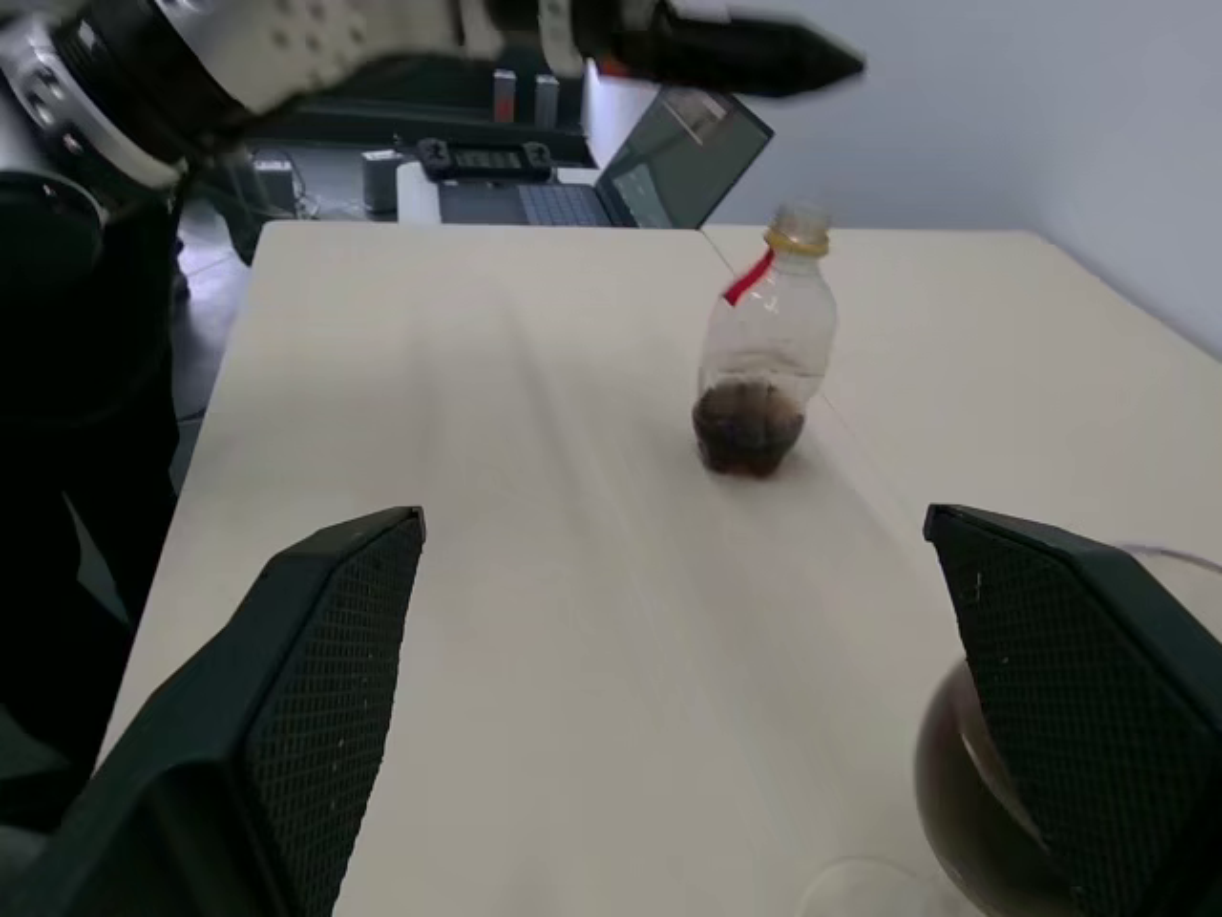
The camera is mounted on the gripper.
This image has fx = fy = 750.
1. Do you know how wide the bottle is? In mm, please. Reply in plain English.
About 66 millimeters, judging by the image.
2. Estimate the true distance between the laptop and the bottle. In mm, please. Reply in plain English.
~710 millimeters
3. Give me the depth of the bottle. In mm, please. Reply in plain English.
Maybe 394 millimeters.
